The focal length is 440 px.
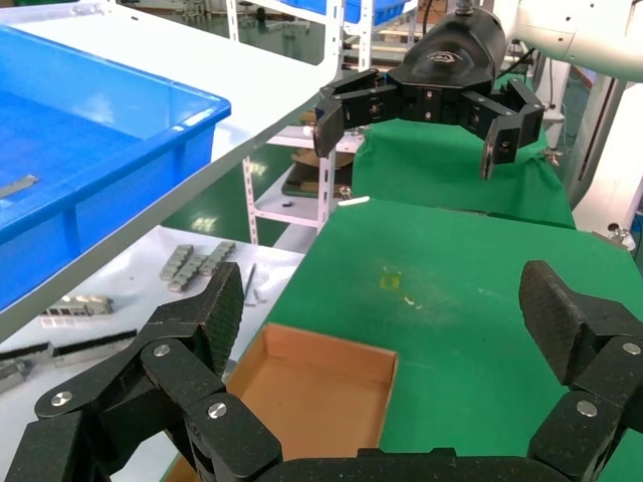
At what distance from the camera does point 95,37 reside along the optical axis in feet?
2.361

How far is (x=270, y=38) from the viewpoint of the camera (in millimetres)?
5686

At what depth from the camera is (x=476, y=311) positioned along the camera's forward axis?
683 mm

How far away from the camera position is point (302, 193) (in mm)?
1865

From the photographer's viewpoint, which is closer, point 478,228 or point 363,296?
point 363,296

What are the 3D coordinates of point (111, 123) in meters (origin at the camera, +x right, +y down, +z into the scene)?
(-0.230, -0.130, 0.496)

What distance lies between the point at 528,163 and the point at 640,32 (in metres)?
0.882

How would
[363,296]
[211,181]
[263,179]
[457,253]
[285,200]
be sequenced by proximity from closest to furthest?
[211,181] < [363,296] < [457,253] < [285,200] < [263,179]

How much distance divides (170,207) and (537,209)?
120.5 centimetres

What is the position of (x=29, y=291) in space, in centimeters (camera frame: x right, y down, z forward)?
(-18.4, 3.2, 28.6)

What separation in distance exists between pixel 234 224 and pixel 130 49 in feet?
4.710

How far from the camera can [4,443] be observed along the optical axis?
0.625m

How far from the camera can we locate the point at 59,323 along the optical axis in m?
0.812

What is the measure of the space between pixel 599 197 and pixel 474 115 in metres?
1.762

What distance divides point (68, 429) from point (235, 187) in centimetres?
238.8

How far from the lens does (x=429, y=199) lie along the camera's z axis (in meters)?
1.421

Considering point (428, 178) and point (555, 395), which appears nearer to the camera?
point (555, 395)

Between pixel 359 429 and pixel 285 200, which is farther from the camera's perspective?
pixel 285 200

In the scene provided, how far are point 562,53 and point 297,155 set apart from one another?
1.545 m

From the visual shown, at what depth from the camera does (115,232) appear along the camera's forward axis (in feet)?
1.125

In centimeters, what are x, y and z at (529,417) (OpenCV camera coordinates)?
(26.0, 22.0, 52.4)

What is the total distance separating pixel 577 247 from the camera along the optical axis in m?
0.842

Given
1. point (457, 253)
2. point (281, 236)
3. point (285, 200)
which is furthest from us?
point (281, 236)
